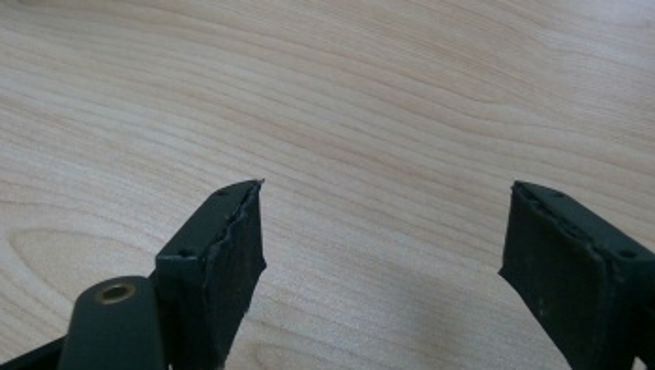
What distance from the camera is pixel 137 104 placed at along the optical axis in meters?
0.166

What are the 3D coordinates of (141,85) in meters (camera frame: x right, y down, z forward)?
(-0.076, -0.041, 0.172)

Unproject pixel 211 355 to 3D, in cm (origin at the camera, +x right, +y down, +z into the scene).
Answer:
(-2.0, 2.9, 7.0)

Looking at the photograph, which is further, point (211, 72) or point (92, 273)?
point (211, 72)

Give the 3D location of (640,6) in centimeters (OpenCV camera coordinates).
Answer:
(17.1, -9.7, 21.1)

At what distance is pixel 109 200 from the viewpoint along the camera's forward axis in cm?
14.4

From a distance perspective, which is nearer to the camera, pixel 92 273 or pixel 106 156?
pixel 92 273

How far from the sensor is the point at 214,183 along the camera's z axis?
0.149m

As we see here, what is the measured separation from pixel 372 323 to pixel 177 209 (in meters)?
0.076

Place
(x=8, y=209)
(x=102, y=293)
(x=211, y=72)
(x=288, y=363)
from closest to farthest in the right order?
(x=102, y=293), (x=288, y=363), (x=8, y=209), (x=211, y=72)

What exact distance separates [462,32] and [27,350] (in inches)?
8.16

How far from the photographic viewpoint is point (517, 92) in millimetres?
175

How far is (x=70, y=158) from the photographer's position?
0.152m

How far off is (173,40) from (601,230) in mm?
181

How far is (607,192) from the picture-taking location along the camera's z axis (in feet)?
0.492

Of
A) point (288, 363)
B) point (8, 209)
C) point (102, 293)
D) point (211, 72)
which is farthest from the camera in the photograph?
point (211, 72)

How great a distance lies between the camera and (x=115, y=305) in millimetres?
64

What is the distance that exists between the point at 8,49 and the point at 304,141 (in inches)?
5.36

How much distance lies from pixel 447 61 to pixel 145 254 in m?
0.147

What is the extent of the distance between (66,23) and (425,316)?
19.8cm

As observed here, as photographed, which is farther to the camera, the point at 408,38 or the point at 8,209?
the point at 408,38

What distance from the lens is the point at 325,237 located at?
0.453ft

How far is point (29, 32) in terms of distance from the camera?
0.186 m
